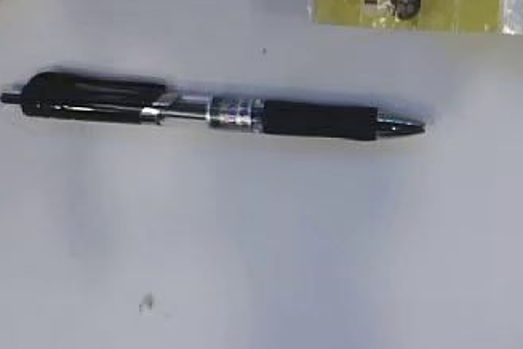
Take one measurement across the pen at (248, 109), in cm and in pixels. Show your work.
Physical size ≈ 14.8 cm
Endpoints: (5, 91), (423, 123)
Size in pixels = sqrt((423 - 5)^2 + (123 - 91)^2) = 419 px
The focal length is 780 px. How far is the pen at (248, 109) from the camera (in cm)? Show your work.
Depth = focal length * physical size / size in pixels = 780 * 14.8 / 419 = 27.6 cm
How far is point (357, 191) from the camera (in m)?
0.272
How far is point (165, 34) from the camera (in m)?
0.268
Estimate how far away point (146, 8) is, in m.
0.267
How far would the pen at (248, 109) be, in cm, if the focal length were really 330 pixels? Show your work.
Depth = focal length * physical size / size in pixels = 330 * 14.8 / 419 = 11.7 cm
